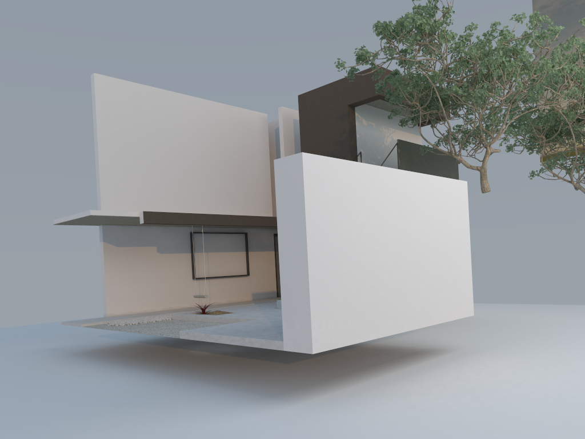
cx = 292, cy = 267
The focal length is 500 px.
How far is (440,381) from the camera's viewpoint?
688cm

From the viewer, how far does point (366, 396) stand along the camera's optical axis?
248 inches

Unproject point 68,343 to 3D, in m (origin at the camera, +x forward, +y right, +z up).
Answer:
(12.89, -5.72, -1.94)

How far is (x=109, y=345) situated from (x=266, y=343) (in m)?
7.00

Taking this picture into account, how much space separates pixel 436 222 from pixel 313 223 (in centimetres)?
290

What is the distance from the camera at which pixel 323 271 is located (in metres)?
6.07

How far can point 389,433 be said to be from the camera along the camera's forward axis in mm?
4924

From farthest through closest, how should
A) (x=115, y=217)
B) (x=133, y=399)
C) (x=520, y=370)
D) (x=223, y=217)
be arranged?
(x=223, y=217) > (x=115, y=217) > (x=520, y=370) > (x=133, y=399)

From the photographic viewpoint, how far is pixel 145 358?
10.0 meters

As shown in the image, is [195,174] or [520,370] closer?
[520,370]

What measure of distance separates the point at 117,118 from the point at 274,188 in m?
5.86

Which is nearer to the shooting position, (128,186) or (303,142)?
(128,186)

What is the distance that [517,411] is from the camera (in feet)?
17.7

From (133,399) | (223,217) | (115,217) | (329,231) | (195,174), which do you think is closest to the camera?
(329,231)

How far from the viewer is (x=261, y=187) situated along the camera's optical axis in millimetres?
15642

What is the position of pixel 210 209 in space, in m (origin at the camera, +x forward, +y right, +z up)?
(14.24, -2.32, 1.63)

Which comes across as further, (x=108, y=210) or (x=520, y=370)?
(x=108, y=210)

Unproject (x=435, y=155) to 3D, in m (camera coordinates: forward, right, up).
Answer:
(13.94, 3.95, 3.08)

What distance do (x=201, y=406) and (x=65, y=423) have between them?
155 centimetres

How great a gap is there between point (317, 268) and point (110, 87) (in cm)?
898

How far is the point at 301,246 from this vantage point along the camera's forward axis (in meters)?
5.95

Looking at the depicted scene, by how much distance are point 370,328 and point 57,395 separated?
15.0 feet

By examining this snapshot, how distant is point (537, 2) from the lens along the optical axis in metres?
21.3
